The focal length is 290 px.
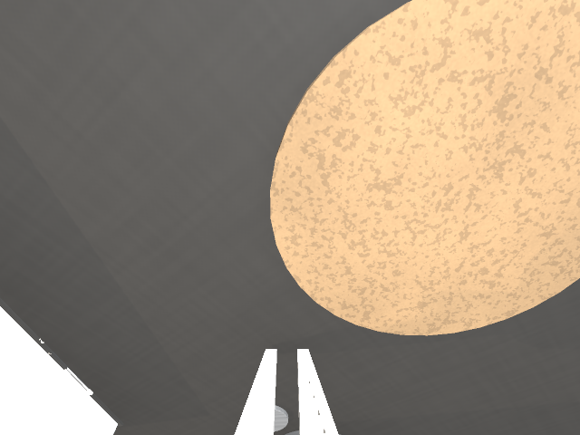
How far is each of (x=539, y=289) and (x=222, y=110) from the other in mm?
113

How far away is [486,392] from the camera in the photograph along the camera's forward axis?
0.430 feet

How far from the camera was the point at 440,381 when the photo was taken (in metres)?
0.128

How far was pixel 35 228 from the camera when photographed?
0.304 ft

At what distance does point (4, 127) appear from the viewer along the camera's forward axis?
3.06 inches

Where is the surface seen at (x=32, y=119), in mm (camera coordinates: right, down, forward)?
(-67, -26, 77)

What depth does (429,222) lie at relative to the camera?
85 mm

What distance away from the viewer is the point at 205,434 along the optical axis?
15.2 cm

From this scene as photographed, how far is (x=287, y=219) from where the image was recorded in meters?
0.085

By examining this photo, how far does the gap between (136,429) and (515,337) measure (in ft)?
0.590

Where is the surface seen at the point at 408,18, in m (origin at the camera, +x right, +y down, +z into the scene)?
(0.025, -0.042, 0.062)

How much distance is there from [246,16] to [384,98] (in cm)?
3.6

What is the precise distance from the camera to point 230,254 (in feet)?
0.316
